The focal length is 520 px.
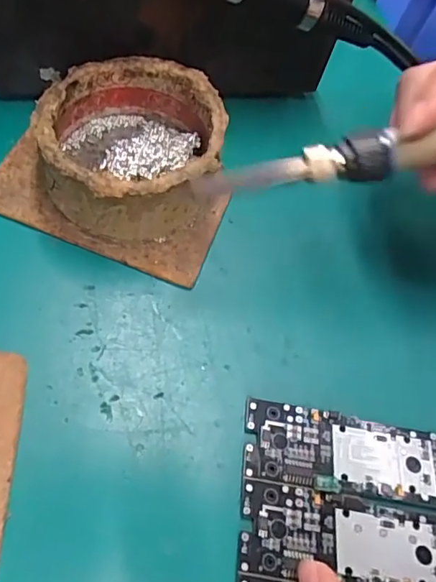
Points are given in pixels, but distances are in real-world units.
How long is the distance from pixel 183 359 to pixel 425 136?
12.4cm

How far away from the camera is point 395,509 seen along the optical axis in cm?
20.6

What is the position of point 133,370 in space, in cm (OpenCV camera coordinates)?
(-3.5, 3.2, 21.4)

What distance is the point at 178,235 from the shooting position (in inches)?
9.43

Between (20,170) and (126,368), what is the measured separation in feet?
0.366

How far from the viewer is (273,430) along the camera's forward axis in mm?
210

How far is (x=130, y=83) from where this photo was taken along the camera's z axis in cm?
25.0

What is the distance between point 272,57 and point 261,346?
0.149 metres

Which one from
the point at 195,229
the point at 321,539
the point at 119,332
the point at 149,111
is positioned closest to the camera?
the point at 321,539

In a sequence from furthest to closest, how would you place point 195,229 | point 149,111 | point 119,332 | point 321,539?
point 149,111 → point 195,229 → point 119,332 → point 321,539

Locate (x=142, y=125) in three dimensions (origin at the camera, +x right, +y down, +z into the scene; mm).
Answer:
(-41, -89, 268)

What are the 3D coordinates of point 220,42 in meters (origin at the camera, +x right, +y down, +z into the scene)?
(0.001, -0.126, 0.252)

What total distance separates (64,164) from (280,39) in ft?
0.414

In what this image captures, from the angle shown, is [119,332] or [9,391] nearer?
[9,391]

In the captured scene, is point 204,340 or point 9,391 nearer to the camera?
point 9,391

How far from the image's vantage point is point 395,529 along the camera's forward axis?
20.2 centimetres

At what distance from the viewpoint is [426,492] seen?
21.1 cm

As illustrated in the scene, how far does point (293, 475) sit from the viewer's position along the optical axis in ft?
0.669

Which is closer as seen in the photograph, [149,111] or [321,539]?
[321,539]

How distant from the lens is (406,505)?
20.7 centimetres

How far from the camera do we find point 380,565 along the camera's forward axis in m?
0.197

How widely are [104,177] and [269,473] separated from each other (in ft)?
0.421

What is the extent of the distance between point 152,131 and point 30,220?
0.264ft
